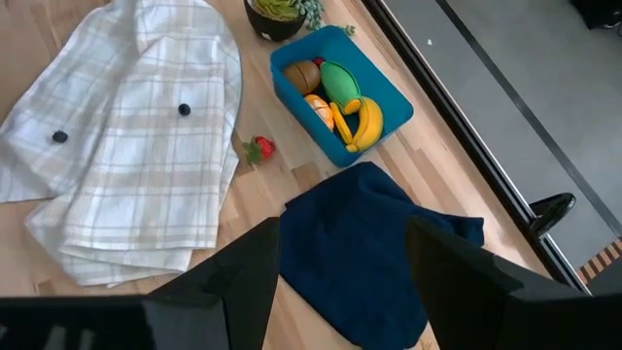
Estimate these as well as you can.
Relative to the camera, what is the 3D location of the banana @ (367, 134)? Give three values in centimeters along the axes x right, y down, z forward.
[7.2, -5.8, 44.9]
